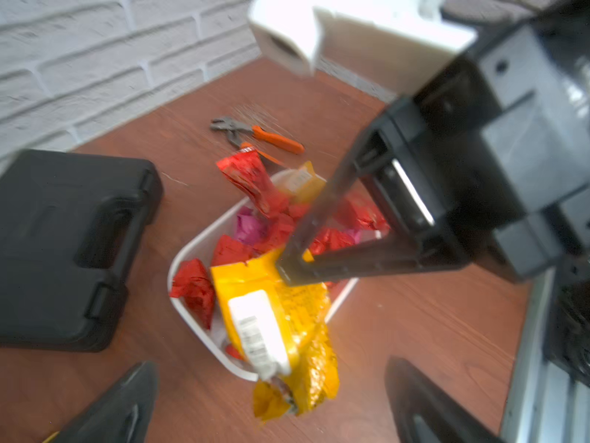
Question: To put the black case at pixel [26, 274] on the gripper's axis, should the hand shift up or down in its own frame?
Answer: down

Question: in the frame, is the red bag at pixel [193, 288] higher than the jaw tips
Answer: yep

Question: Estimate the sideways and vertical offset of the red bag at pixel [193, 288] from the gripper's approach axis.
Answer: 82 mm left; 80 mm down

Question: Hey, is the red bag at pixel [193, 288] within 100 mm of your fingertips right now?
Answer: nope

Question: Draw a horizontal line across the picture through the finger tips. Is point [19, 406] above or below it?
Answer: below

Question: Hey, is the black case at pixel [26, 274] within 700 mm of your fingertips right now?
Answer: yep

